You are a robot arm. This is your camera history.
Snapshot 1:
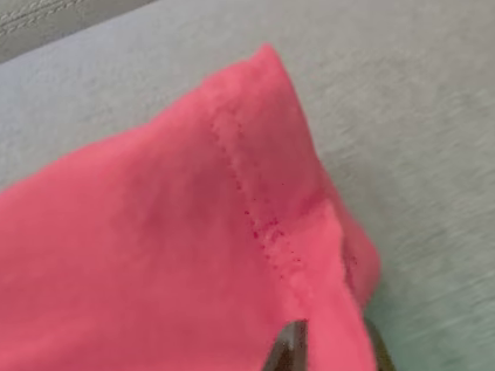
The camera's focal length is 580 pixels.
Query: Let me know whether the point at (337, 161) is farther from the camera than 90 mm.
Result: Yes.
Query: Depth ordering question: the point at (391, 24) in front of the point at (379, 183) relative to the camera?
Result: No.
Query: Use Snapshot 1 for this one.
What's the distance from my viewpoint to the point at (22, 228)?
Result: 123 mm.
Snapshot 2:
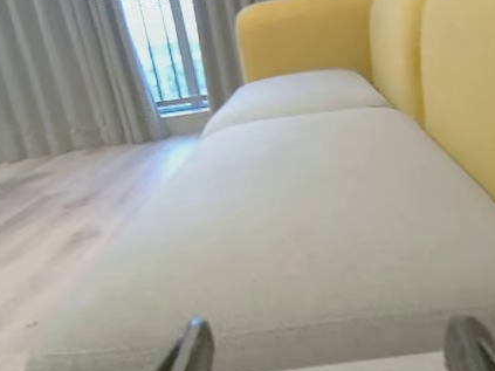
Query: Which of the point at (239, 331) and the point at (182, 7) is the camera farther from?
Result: The point at (182, 7).
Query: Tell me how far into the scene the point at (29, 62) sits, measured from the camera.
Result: 3733 mm.
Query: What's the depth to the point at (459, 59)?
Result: 1042 mm.
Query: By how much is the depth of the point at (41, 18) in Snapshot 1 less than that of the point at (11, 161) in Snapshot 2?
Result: 3496 mm.
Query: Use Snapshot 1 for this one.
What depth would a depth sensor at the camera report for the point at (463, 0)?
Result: 191 mm.
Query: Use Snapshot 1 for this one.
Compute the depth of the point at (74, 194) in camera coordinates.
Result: 121 mm.
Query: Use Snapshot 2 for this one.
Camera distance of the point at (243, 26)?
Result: 2744 mm.
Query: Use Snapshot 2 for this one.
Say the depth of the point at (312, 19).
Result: 2630 mm.
